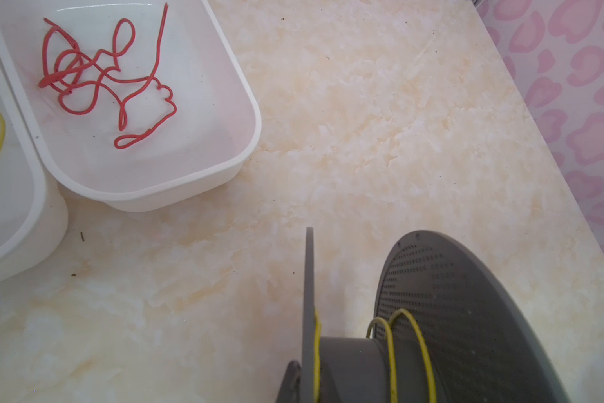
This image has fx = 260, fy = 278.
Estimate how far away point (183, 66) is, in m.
0.30
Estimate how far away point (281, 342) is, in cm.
26.1
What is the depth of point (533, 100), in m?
0.56
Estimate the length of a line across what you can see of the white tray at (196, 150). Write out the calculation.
Real size ≈ 16.7 cm
Edges: (24, 117), (224, 37)
Size in the image = sqrt((224 - 24)^2 + (117 - 37)^2) = 215 px
